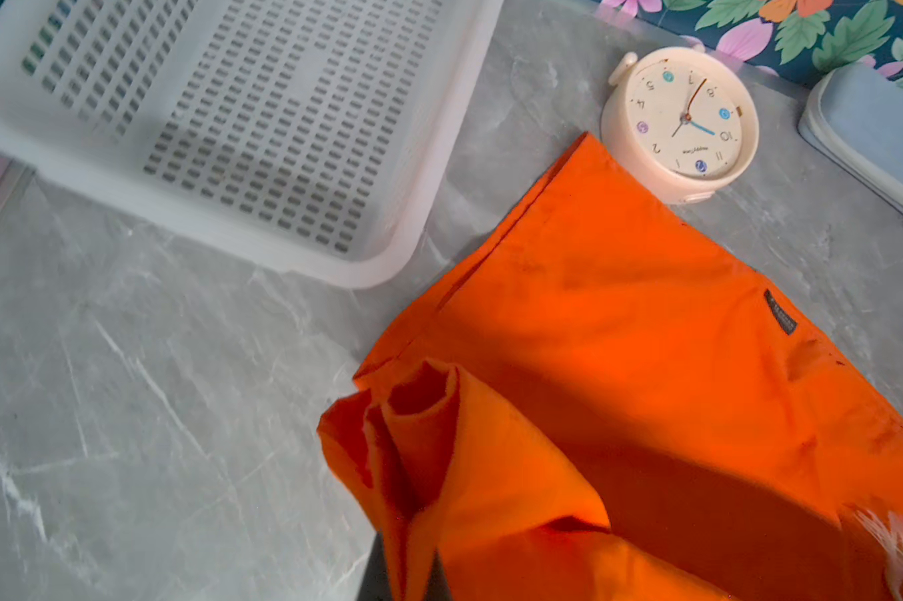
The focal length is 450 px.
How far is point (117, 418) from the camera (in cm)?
31.3
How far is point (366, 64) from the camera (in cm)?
39.2
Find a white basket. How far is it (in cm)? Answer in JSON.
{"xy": [227, 59], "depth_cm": 37.5}
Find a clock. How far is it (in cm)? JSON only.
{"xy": [680, 117], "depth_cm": 39.1}
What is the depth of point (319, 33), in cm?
39.1
